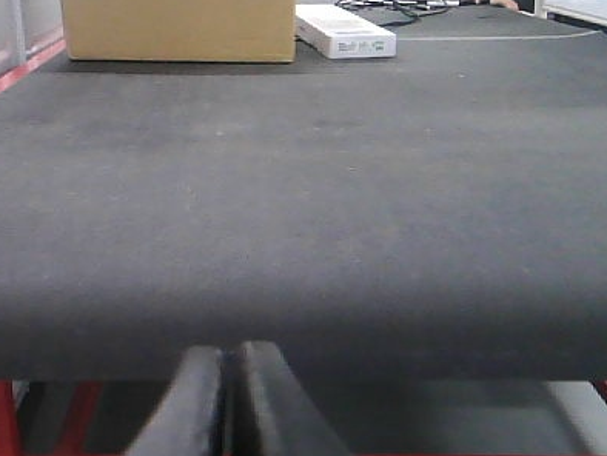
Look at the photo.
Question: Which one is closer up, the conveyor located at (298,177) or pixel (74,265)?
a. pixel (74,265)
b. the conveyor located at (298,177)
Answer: a

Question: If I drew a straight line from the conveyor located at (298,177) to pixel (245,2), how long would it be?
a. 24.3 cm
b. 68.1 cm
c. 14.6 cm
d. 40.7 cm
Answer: d

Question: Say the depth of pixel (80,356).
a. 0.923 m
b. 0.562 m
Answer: b

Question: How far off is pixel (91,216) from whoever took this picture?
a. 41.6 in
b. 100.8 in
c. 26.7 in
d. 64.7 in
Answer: c

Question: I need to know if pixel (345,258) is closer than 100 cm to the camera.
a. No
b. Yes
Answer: b

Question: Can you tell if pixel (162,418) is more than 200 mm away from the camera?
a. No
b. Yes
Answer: a

